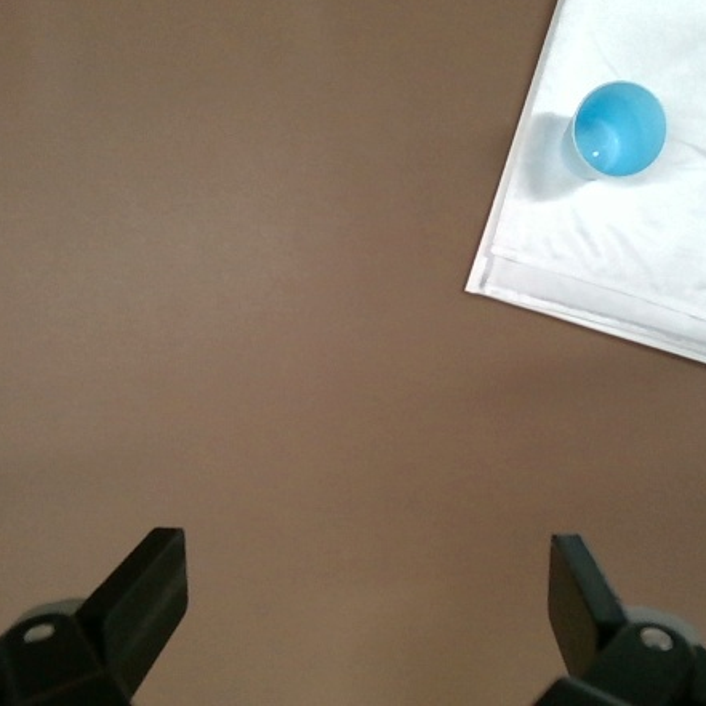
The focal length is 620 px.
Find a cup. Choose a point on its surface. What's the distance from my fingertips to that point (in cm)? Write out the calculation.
Where the fingertips would meet: pixel (369, 563), depth ≈ 16.4 cm
Cup: pixel (620, 128), depth ≈ 56.4 cm
Ahead = object depth − fingertip depth = 56.4 − 16.4 = 40.0 cm
Right of the fingertips ≈ 20.4 cm
Down from the fingertips ≈ -24.5 cm
Distance = √(ahead² + right² + down²) = √(40.0² + 20.4² + (-24.5)²) = 51.2 cm
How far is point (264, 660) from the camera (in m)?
0.63
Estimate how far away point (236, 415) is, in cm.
60.6
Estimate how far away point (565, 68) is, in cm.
57.0
